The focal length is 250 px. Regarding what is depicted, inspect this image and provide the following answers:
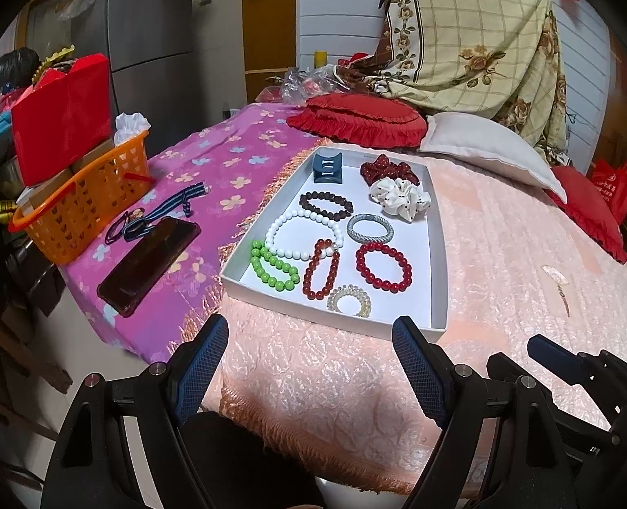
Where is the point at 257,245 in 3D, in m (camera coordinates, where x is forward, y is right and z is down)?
(0.272, -0.062, -0.010)

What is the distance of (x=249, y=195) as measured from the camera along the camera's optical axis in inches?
15.08

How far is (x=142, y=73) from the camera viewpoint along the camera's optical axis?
72.2cm

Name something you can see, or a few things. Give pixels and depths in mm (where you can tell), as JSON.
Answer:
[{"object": "white scrunchie", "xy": [399, 198], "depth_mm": 314}, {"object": "phone", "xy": [150, 261], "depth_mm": 269}, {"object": "clear coil band", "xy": [350, 300]}, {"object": "orange basket", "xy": [85, 202]}, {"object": "striped strap", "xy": [178, 200], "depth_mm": 365}, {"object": "dark red scrunchie", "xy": [389, 170], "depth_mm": 377}]

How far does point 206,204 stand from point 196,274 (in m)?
0.149

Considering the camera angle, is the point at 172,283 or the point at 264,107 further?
the point at 264,107

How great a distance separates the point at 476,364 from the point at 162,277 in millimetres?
357

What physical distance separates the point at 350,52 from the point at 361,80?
0.296 metres

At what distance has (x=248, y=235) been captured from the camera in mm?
264

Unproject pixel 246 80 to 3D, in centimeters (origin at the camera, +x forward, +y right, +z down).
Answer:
(120.6, -39.9, -104.4)

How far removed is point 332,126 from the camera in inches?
21.70

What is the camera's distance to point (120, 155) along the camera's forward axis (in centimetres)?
30.7

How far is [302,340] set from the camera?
20.9cm

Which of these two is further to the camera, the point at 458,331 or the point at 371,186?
the point at 371,186

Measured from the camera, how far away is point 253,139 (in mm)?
572

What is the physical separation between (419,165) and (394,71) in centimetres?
79.4

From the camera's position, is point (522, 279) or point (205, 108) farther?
point (205, 108)

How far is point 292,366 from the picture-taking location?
0.628 feet
